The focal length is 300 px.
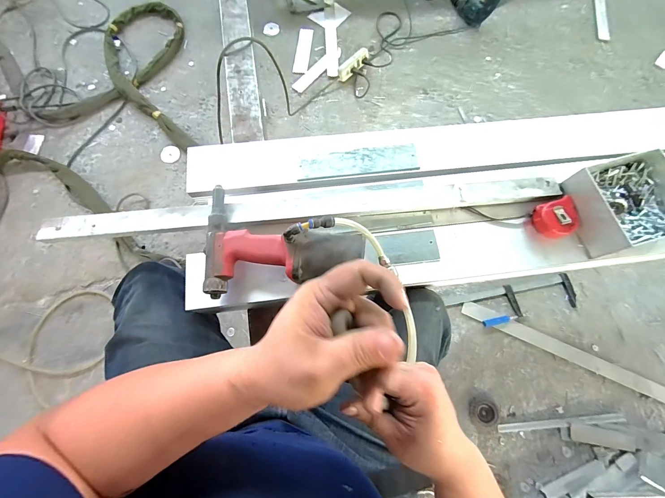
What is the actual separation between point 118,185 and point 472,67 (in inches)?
61.50

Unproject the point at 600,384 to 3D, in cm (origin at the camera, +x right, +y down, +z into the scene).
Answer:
(89.8, 45.2, 100.2)

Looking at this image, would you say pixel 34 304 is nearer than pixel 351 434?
No

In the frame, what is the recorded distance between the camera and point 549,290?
1049 mm

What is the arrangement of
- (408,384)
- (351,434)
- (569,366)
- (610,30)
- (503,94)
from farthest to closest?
(610,30), (503,94), (569,366), (351,434), (408,384)

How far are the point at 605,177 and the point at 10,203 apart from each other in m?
1.81

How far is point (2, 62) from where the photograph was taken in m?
1.37

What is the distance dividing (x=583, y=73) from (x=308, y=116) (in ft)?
4.14

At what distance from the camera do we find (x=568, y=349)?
3.474 feet

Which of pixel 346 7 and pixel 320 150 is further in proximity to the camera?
pixel 346 7

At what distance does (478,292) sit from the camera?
1.05 m

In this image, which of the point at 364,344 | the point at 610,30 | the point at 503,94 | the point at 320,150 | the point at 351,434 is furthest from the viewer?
the point at 610,30

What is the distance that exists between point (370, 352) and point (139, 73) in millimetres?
1669

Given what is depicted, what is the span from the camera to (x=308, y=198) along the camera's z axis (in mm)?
578

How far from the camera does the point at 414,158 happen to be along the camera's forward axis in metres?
0.60

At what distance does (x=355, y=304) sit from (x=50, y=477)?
0.826 ft

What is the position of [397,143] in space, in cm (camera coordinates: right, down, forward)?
(13.3, -21.6, 61.6)

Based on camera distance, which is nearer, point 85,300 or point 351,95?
point 85,300

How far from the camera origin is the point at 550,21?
1.44 metres

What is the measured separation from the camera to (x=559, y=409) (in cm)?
98.6

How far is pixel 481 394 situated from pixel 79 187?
5.456ft

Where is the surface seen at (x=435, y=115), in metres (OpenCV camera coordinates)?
(0.440, -0.568, 1.275)

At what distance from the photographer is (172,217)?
1.782ft
